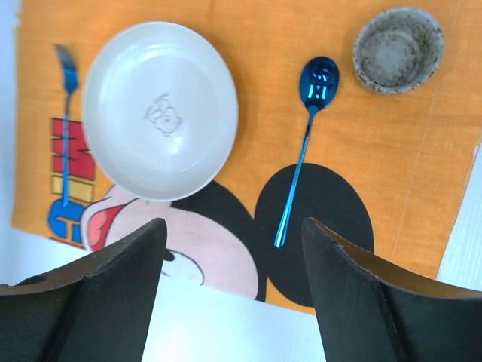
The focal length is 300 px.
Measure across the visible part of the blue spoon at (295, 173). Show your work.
Actual span ≈ 20.9 cm
Edges: (277, 247), (325, 57)
Span in the image = √((325 - 277)² + (247 - 57)²) = 196 px
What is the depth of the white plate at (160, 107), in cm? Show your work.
Actual span ≈ 19.9 cm
Edges: (160, 22), (160, 200)
Span in the image = 200 - 22 = 178 px
Depth = focal length × actual span / span in the image = 300 × 19.9 / 178 = 33.5 cm
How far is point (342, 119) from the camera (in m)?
0.307
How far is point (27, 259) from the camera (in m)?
0.451
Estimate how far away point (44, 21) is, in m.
0.382
